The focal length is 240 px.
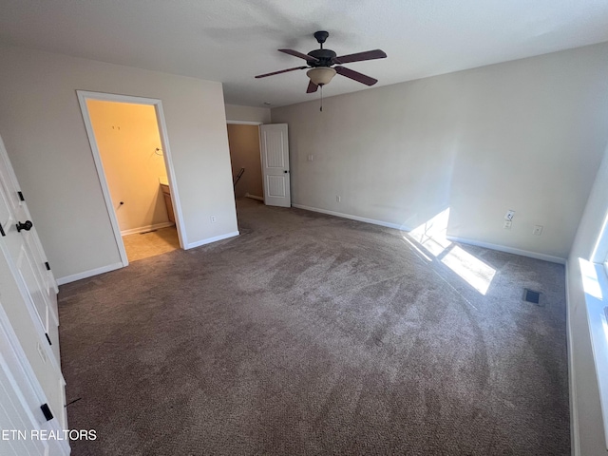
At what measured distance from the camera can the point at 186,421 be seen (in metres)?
1.38

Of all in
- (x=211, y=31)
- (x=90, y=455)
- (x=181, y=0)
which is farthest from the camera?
(x=211, y=31)

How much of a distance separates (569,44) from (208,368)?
4359mm

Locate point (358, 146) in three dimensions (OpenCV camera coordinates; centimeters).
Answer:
(101, -150, 449)

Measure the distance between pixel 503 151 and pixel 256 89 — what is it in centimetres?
364

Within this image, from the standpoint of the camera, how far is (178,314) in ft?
7.44

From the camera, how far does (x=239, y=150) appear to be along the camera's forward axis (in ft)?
23.6

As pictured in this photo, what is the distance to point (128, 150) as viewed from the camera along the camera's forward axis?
4.15 m

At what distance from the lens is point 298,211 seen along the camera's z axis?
569cm

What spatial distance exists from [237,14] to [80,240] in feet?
9.64

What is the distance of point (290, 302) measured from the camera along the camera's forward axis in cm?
241

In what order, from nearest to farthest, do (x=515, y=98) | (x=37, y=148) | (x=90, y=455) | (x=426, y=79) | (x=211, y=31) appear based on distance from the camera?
(x=90, y=455) → (x=211, y=31) → (x=37, y=148) → (x=515, y=98) → (x=426, y=79)

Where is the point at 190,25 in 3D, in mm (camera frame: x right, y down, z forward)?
(-898, -1604, 1925)

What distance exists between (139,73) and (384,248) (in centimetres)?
388

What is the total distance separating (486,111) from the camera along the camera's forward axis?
311cm

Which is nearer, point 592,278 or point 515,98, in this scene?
point 592,278

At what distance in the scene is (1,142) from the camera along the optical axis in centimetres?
218

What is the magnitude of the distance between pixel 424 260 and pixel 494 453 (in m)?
2.21

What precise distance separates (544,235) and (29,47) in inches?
231

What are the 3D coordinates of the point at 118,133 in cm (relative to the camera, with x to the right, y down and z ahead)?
(-306, -156, 400)

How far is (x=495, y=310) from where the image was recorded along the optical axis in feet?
7.30

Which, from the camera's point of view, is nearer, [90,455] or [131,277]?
[90,455]

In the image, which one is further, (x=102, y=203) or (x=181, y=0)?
(x=102, y=203)
